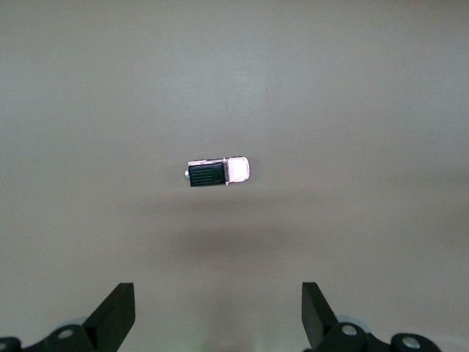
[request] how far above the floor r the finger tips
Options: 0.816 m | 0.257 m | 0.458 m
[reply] 0.458 m
